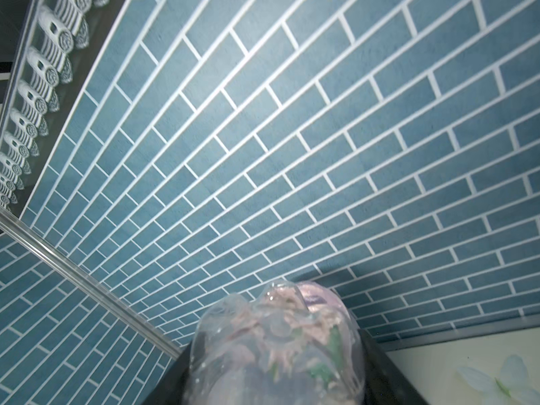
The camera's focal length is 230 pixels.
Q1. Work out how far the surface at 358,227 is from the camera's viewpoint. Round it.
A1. 18 inches

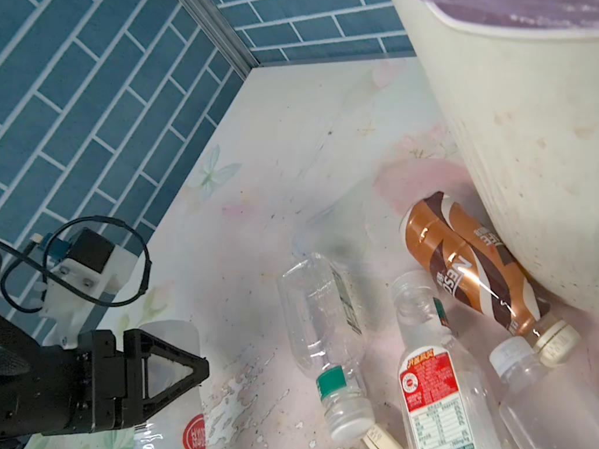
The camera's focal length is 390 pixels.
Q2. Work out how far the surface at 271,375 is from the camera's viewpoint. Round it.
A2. 16 inches

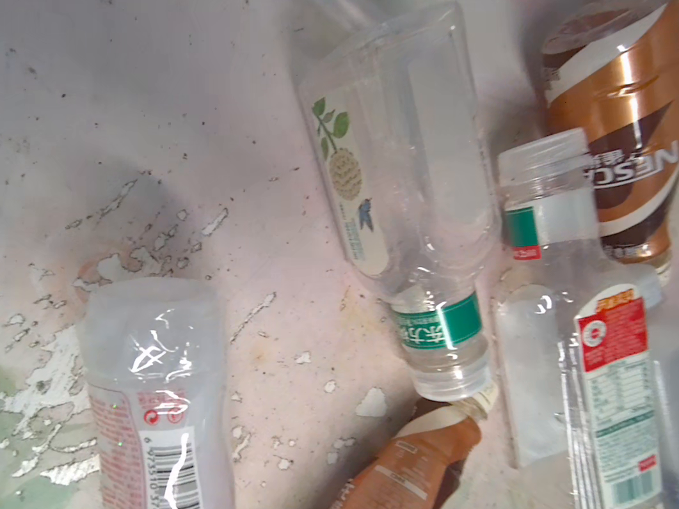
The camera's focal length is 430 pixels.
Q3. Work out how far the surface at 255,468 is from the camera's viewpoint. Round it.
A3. 8 inches

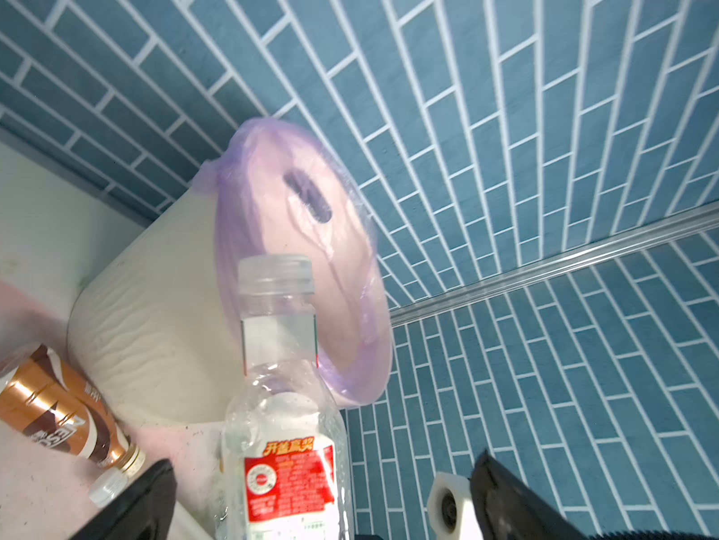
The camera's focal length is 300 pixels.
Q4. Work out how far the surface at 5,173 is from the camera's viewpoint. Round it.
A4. 12 inches

